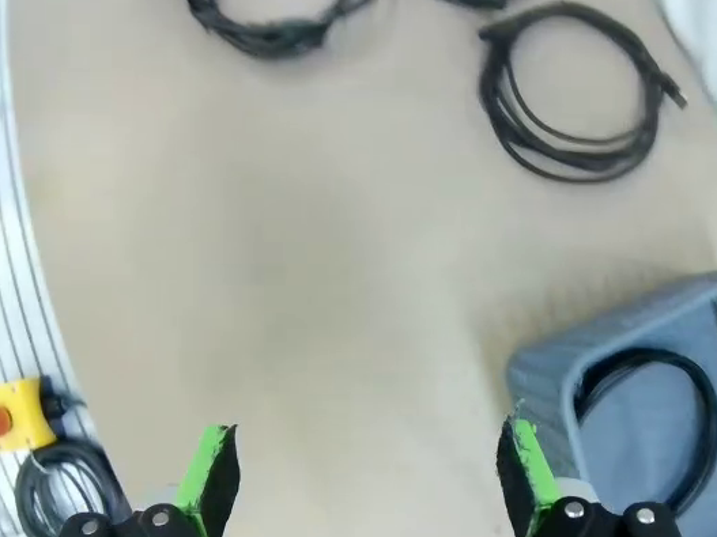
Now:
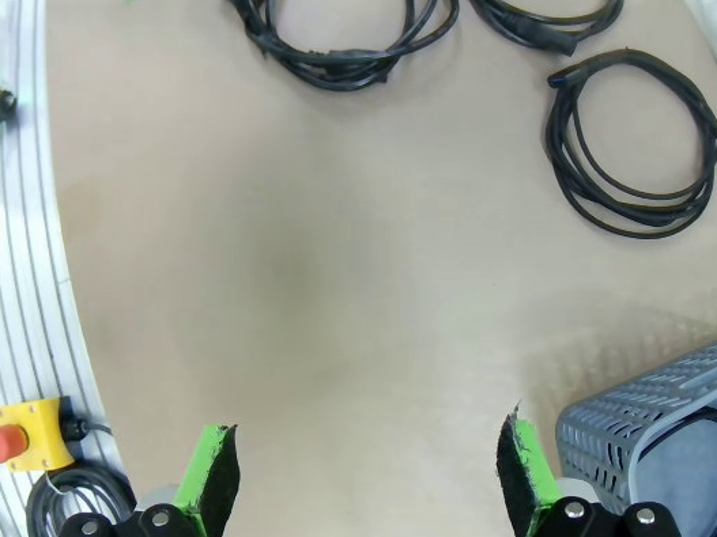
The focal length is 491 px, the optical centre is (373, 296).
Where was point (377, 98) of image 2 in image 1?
[314, 62]
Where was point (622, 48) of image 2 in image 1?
[557, 0]
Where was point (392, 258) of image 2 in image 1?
[333, 214]
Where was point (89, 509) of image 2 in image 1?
[75, 488]
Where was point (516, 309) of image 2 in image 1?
[457, 256]
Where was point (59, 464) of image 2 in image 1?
[42, 442]
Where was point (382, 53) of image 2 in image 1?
[319, 20]
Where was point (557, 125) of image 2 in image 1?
[490, 79]
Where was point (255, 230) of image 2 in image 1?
[203, 196]
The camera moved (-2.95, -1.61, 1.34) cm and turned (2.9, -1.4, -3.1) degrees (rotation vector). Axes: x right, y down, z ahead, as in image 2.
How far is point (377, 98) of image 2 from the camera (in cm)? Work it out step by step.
Same point in image 1: (314, 62)
Lens distortion: too large to triangulate
Depth by eye ≈ 33.7 cm
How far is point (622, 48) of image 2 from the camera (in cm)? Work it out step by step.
Same point in image 1: (557, 0)
Lens distortion: too large to triangulate
Depth by eye ≈ 34.1 cm
